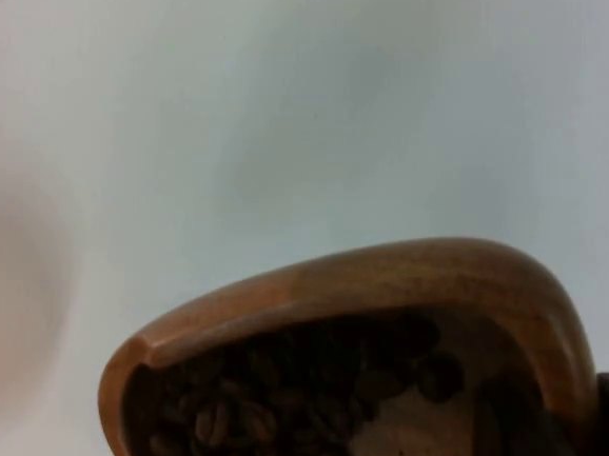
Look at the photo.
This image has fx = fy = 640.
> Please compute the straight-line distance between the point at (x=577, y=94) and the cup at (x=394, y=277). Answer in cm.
29.2 cm.
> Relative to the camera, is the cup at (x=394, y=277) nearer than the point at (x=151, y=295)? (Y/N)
Y.
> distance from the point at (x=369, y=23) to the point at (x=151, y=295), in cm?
19.5 cm.
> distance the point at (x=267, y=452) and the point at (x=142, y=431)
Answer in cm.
2.6 cm.
